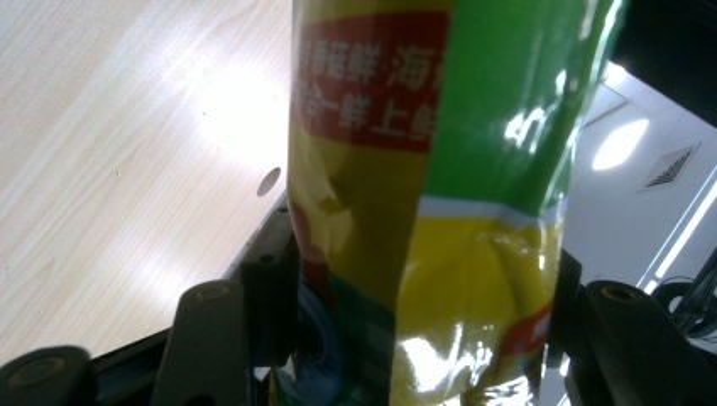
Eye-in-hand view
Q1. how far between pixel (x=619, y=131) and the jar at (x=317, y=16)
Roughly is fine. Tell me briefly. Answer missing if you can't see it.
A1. missing

Q2. Estimate depth: pixel (x=526, y=192). Roughly is fine. Use a full sentence.
A2. The estimated depth of pixel (x=526, y=192) from the camera is 6 cm.

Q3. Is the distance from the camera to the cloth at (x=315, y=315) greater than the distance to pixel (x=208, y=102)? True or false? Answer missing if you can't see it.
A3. missing

Q4. Find the pouch. Give the pixel, then the depth in centimeters. Answer missing if you can't see it.
A4. (x=423, y=210), 6 cm

